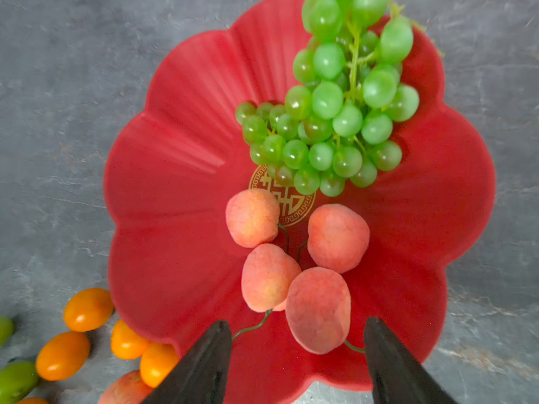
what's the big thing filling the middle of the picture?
it's a red bowl with a wavy, petal-shaped rim.
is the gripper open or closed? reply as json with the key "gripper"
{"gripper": "open"}
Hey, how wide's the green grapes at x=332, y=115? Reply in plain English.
Close to 0.017 m.
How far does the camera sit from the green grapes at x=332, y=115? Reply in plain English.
0.132 m, roughly.
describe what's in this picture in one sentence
a red scalloped bowl holding green grapes and four peach-like fruits sits on a grey surface, with some small orange and green fruits at the lower left and two dark gripper fingers at the bottom.
